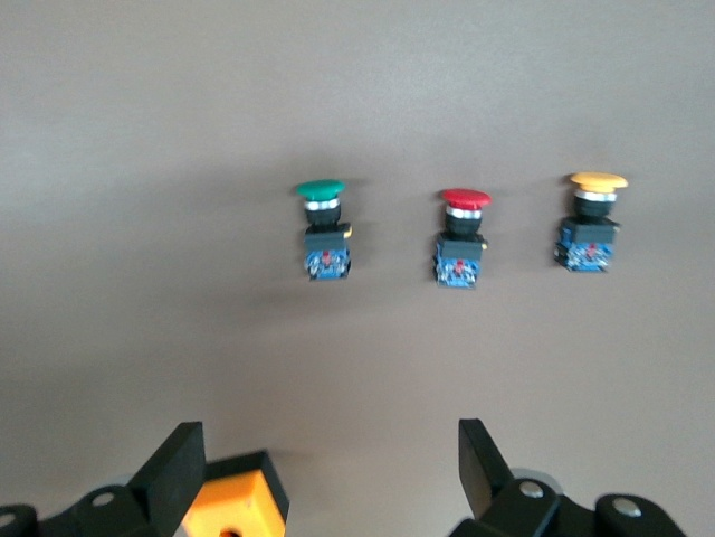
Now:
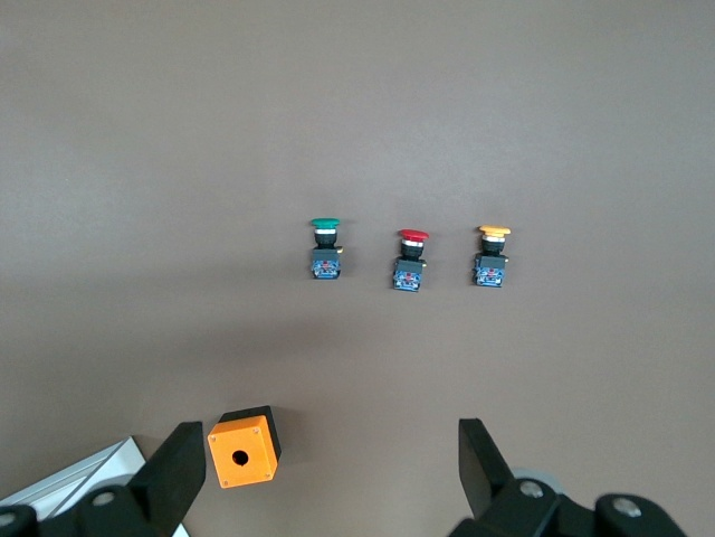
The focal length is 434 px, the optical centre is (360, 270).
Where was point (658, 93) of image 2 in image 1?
out of view
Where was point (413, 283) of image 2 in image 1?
[468, 275]
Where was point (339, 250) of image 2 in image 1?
[346, 231]
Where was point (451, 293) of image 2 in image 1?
[523, 281]
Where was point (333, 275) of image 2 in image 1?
[340, 273]
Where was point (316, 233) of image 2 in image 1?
[307, 208]
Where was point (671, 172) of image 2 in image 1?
out of view
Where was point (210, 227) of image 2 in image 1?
[139, 209]
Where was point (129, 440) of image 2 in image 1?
hidden
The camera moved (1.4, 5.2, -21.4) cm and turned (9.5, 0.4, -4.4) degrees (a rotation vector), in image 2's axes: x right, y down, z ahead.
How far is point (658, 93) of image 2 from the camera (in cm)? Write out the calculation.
Match in image 1: out of view, so can't triangulate
Depth ≈ 54.5 cm
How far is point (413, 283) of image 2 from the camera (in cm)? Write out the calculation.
Match in image 1: (468, 275)
Lens distortion: small
Corrected for the turn = (468, 275) rotated by (-9.5, -0.4, 4.4) degrees = (463, 356)
Parallax in y = 356 - 283 = 73 px
Pixels from centre = 356 - 270 = 86 px
Depth = (focal length * move down - pixels from centre * move ahead) / parallax = (434 * 5.2 - 86 * (-21.4)) / 73 = (2256.8 - (-1840.4)) / 73 = 4097.2 / 73 = 56.1 cm
